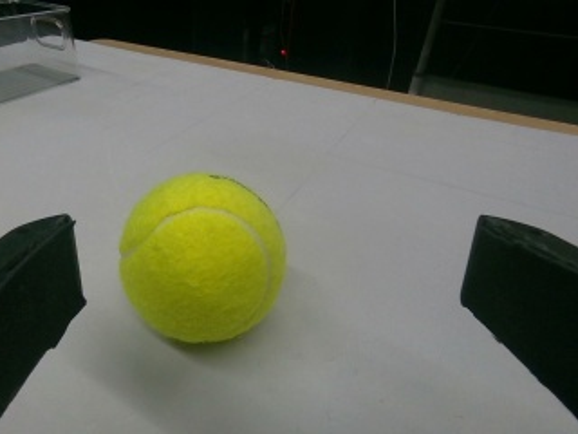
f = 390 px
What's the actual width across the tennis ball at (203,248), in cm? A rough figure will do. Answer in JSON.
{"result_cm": 6}
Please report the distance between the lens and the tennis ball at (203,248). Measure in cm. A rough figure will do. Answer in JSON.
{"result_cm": 13}
